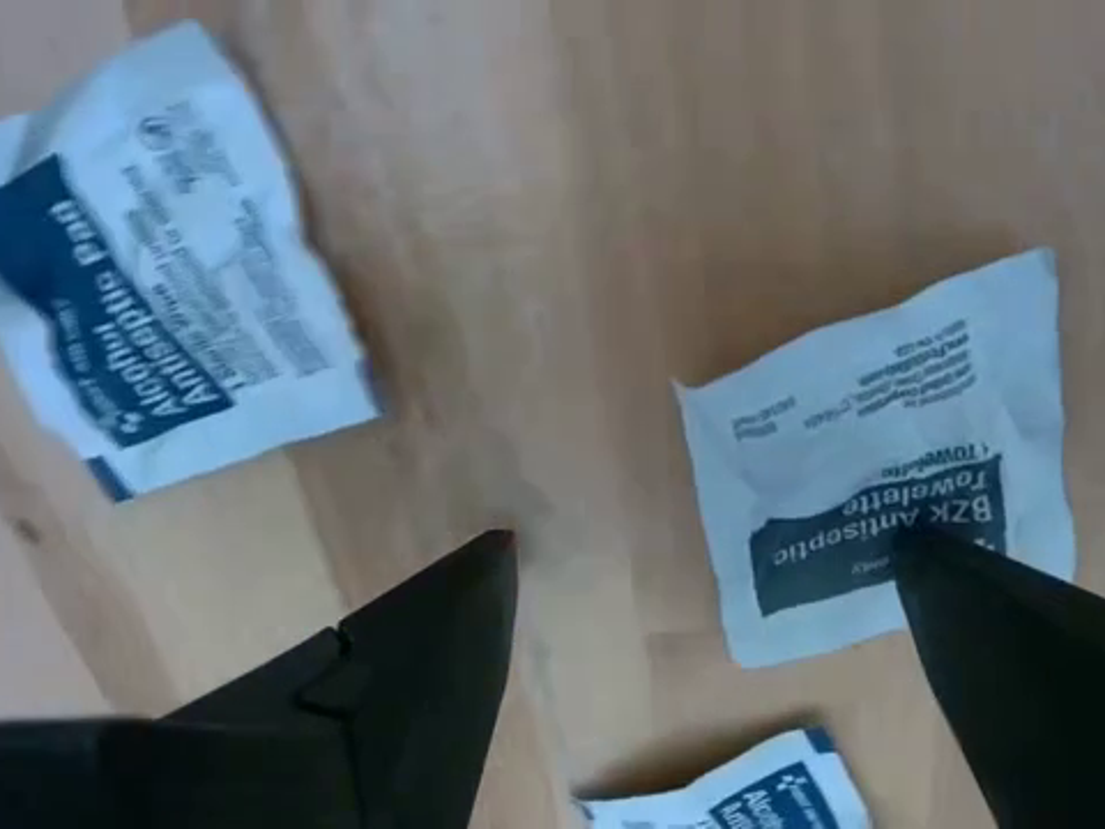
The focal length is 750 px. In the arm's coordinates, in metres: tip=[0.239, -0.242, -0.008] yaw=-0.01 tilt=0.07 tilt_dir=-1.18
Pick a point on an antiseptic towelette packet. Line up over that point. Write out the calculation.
Antiseptic towelette packet: pixel (880, 480)
Going straight down, the gripper lands at: (705, 551)
Offset right in the picture ≈ 0.022 m
Offset up in the picture ≈ 0.015 m
Picture right, in the arm's axes = (cos(yaw), sin(yaw)) = (cos(-0.01), sin(-0.01)) = (1.000, -0.010)
Picture up, in the arm's axes = (-sin(yaw), cos(yaw)) = (0.010, 1.000)
Move = offset right * picture right + offset up * picture up = 0.022 * (1.000, -0.010) + 0.015 * (0.010, 1.000) = (0.022, 0.015) m
Target = tip + move = (0.239, -0.242) + (0.022, 0.015) = (0.261, -0.227) m
Distance to move = sqrt(0.022^2 + 0.015^2) = 0.027 m
Lined up already (within 0.02 m)? 0.027 >= 0.02, so no
